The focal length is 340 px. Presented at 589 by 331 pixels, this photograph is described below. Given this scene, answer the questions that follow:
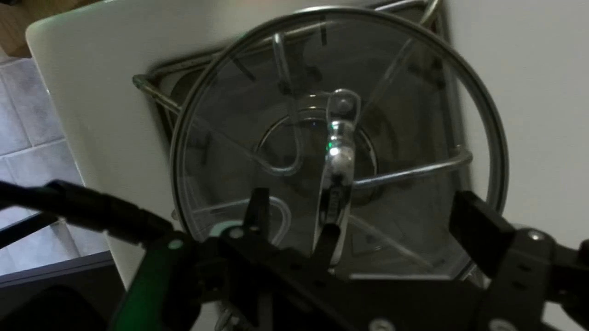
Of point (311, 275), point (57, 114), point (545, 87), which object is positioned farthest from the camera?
point (57, 114)

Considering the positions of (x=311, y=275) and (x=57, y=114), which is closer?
(x=311, y=275)

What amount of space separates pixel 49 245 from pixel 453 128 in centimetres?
153.1

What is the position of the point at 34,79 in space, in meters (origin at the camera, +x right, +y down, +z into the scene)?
(-0.903, -0.303, 1.167)

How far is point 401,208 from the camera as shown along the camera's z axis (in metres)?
0.263

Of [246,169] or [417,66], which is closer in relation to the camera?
[417,66]

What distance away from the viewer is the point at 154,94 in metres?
0.226

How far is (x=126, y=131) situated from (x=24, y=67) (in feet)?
4.090

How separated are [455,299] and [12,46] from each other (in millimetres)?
476

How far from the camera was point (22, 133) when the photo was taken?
4.006ft

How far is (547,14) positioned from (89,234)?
1.453 metres

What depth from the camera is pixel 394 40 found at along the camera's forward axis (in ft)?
0.724

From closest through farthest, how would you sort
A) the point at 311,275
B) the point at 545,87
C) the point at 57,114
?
the point at 311,275 → the point at 545,87 → the point at 57,114

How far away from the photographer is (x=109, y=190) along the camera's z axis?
0.272 meters

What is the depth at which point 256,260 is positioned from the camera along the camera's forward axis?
0.096 metres

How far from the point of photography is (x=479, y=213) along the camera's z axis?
137 millimetres

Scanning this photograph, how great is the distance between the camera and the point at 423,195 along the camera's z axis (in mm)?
257

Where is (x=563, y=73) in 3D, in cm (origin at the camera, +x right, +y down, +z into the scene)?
(18.1, -6.3, 22.8)

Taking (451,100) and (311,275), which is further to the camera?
(451,100)

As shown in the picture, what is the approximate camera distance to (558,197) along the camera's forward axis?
249mm

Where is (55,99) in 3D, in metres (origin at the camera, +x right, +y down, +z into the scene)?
(-0.183, -0.051, 0.257)

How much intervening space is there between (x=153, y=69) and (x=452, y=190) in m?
0.240
